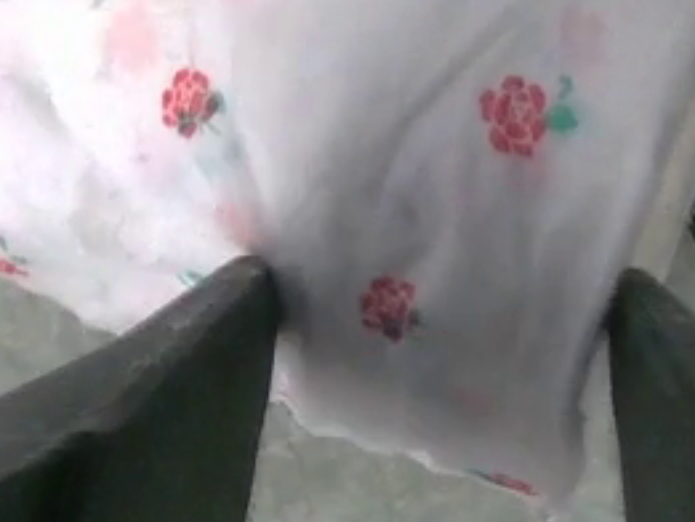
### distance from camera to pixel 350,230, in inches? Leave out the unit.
5.7

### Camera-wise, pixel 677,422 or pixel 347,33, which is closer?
pixel 677,422

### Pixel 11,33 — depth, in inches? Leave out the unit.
6.2

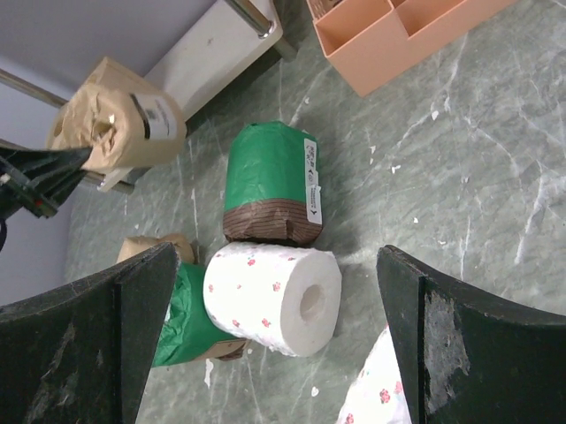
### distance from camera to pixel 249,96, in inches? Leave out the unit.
23.7

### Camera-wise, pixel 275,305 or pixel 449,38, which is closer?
pixel 275,305

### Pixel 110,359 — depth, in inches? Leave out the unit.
3.7

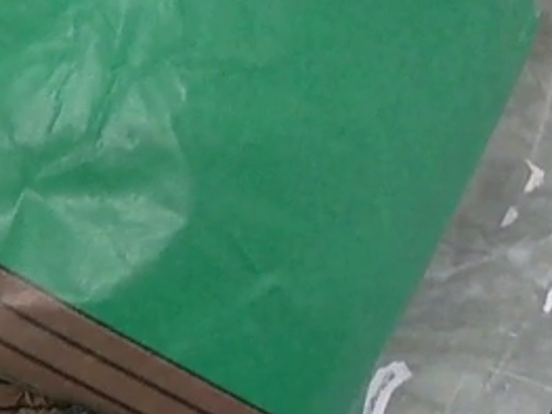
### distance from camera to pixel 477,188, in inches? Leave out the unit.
10.3

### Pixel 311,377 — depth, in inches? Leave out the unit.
5.6

